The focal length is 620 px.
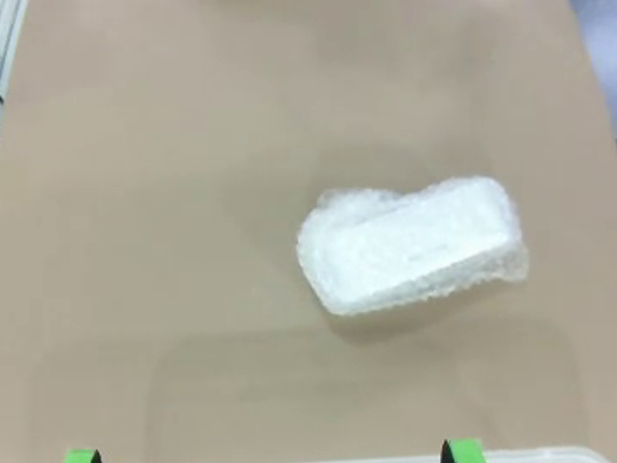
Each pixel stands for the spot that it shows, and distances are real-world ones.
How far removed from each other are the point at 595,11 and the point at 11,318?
1.866 metres

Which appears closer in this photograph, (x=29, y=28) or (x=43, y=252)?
(x=43, y=252)

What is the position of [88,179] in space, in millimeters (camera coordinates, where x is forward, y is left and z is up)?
(549, 201, 50)

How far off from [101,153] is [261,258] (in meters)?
0.188

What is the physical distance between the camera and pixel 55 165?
21.97 inches

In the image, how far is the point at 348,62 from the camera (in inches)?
22.76

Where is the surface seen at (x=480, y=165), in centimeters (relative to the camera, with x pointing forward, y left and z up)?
(52.8, -14.9, 5.8)

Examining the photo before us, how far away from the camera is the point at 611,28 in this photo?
1715mm

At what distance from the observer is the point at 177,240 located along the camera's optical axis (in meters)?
0.518

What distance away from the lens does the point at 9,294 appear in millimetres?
511

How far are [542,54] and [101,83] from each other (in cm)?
43.6

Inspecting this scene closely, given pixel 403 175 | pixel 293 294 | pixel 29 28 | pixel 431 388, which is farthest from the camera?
pixel 29 28

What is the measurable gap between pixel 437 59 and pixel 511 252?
0.230 meters

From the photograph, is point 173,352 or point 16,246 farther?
point 16,246

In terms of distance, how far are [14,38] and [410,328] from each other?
70.3 centimetres

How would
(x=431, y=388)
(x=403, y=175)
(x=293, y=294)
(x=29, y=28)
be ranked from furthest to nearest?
(x=29, y=28)
(x=403, y=175)
(x=293, y=294)
(x=431, y=388)

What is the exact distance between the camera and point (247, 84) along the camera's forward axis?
0.576 metres

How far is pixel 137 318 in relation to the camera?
494mm

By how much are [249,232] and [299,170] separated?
0.070 metres

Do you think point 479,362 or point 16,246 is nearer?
point 479,362

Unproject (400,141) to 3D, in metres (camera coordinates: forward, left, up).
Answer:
(0.541, -0.080, 0.079)

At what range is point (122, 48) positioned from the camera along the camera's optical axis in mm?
607

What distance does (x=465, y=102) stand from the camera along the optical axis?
0.554 m
